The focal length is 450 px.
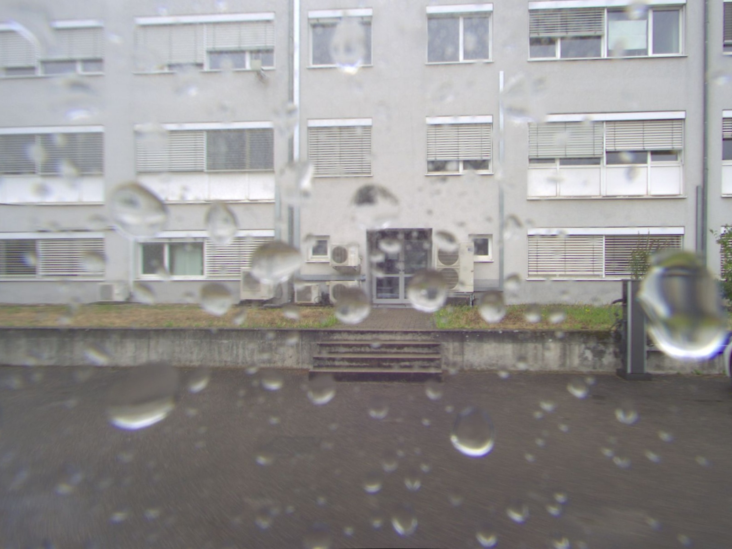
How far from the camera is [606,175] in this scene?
12.3 metres

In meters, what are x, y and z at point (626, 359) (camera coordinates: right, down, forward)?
(3.95, 1.24, 6.58)

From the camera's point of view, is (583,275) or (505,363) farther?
(583,275)

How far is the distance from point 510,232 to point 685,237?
15.7ft

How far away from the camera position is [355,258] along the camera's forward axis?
495 inches

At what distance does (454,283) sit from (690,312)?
5610mm

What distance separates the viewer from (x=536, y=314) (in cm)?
972

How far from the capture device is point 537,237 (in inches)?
490

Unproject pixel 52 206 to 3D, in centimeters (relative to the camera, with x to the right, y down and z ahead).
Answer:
(-948, -198, 1424)

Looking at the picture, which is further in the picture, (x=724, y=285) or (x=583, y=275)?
(x=583, y=275)

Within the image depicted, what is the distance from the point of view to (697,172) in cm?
1189

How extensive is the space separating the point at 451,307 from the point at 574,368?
4.87 meters

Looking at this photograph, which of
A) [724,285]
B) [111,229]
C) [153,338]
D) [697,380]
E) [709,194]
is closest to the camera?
[697,380]

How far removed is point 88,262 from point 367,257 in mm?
8483

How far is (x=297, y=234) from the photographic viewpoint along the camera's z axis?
13214mm

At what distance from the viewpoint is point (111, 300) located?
13.6 m

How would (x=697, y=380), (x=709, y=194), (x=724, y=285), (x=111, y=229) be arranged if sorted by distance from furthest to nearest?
(x=111, y=229)
(x=709, y=194)
(x=724, y=285)
(x=697, y=380)

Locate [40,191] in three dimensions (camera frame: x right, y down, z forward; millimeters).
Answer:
(-10004, -2459, 14483)

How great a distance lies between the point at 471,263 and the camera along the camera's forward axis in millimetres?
12022

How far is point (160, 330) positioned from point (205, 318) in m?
1.42

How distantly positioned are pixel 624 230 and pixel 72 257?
1625 cm

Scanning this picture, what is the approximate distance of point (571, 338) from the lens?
705 centimetres

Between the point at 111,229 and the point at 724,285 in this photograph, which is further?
the point at 111,229
